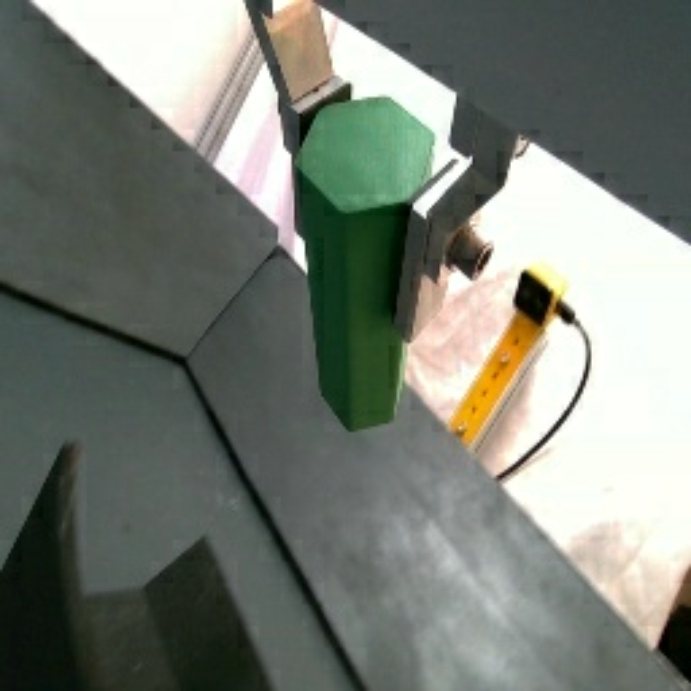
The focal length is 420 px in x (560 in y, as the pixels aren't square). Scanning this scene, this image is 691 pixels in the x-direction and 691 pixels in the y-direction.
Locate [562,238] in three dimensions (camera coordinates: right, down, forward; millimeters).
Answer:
(287, -105, 534)

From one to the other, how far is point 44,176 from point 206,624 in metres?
0.343

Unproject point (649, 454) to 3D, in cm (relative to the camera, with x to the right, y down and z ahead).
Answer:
(28.2, 7.2, 37.8)

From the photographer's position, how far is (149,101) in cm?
84.3

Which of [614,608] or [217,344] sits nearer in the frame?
[614,608]

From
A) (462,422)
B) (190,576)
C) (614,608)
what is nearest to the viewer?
(190,576)

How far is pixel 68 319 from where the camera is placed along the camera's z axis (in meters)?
0.402

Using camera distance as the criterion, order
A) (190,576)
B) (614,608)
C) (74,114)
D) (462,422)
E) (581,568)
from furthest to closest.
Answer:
1. (462,422)
2. (74,114)
3. (581,568)
4. (614,608)
5. (190,576)

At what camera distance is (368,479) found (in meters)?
0.413

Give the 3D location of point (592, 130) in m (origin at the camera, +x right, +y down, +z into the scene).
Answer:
(0.039, -0.025, 0.065)

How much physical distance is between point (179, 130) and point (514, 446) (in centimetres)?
81.2

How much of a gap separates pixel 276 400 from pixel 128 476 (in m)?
0.183

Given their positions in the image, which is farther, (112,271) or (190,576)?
(112,271)

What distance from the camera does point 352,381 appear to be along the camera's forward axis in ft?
0.507

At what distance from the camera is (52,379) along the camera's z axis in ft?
1.067

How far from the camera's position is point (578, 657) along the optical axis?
0.328 m

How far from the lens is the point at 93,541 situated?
24.8cm

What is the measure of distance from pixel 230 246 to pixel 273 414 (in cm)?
21.2

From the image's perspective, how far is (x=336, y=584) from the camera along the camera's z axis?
1.156 ft

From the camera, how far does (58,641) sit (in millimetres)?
146

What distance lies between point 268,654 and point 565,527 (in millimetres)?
299

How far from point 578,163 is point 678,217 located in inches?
0.59

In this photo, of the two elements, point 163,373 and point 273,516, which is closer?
point 273,516
